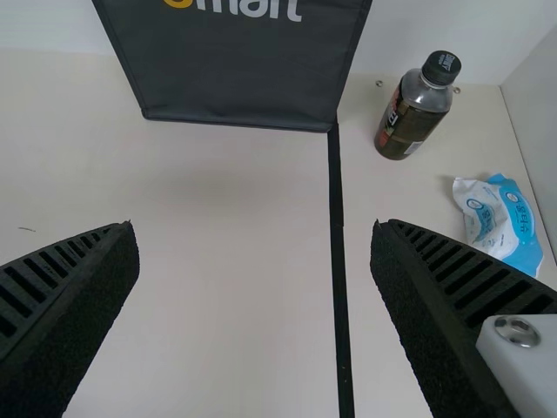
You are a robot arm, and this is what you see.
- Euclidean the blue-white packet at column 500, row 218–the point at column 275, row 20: 362 millimeters.
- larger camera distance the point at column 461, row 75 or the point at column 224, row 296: The point at column 461, row 75.
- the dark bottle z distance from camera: 423 millimeters.
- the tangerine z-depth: Not visible.
